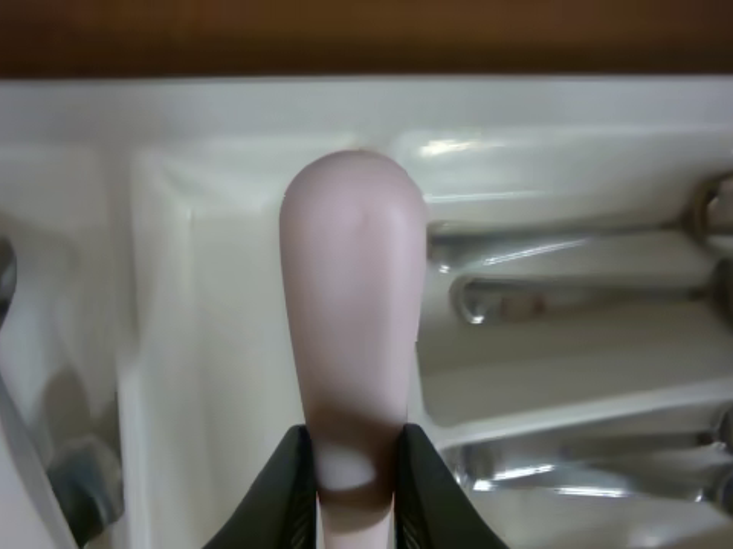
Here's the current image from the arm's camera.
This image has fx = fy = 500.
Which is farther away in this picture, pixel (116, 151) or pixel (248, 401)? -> Pixel (248, 401) is farther.
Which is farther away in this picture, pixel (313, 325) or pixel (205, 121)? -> Pixel (205, 121) is farther.
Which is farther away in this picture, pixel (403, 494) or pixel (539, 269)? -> Pixel (539, 269) is farther.
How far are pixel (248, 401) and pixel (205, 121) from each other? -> About 10.4 centimeters, straight-line.
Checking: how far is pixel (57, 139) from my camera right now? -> Maybe 14.7 centimeters.
